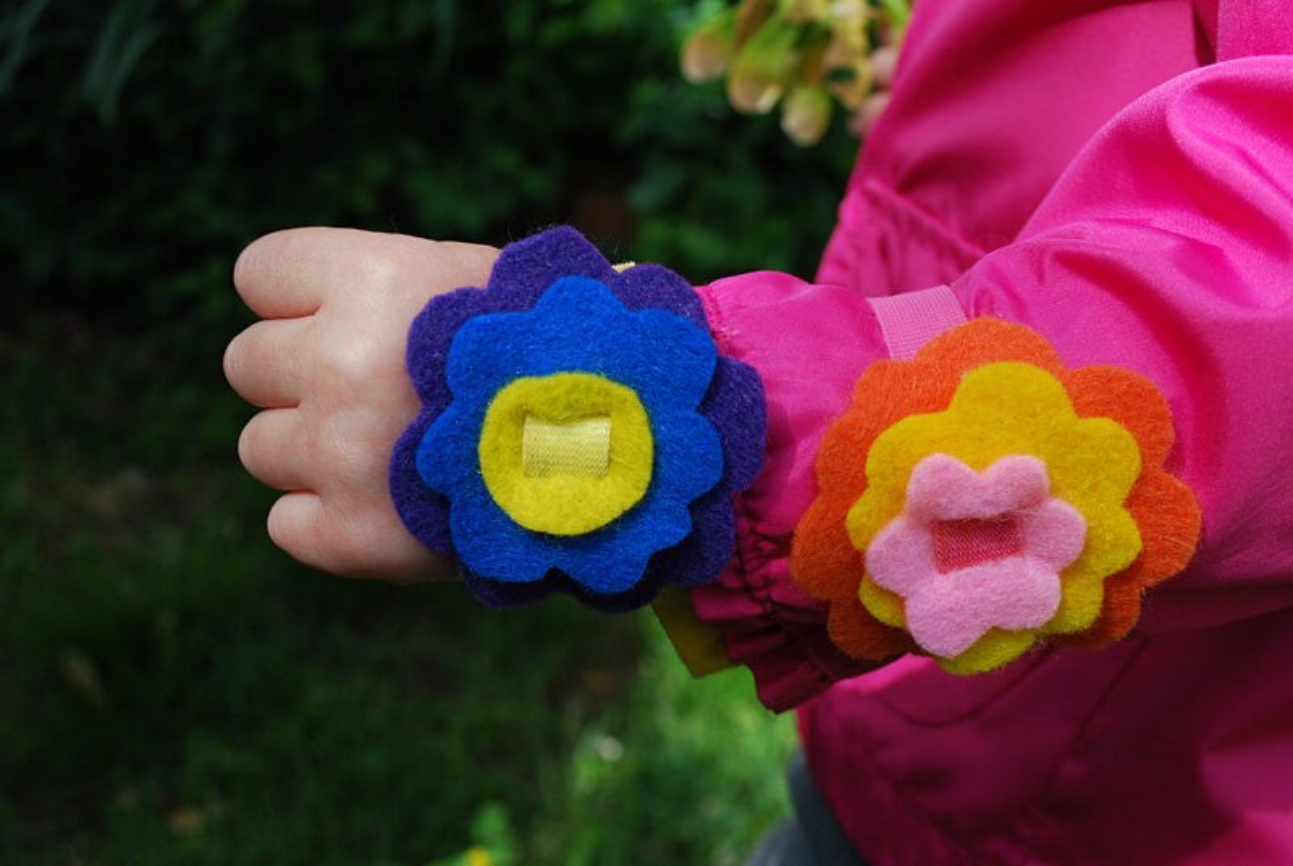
Give your best guess for how wide the purple felt petal layer at [635, 294] is. Use cm. Just the number.
6.3
Find the true width of the orange felt flower at [936, 396]. Use cm. Just the number.
6.2
How wide should I open the fingers to get around the blue felt flower at [566, 364] (cm)? Just the number.
6.5
From this photo, how wide is the felt flower bracelet at [993, 503] (cm)? Just the number.
6.5
I'm curious how wide the yellow felt petal layer at [986, 440] is. Use cm. Just the number.
5.1
